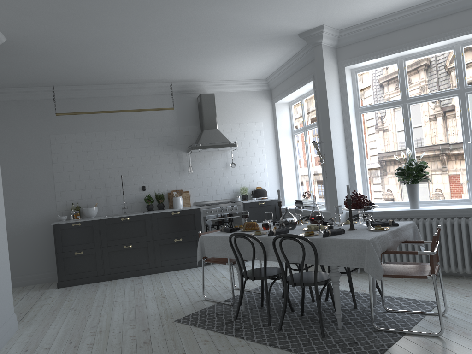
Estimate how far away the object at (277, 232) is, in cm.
408.1
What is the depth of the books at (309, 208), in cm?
679.4
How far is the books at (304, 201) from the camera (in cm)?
716.7
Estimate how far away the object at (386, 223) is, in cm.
395.7
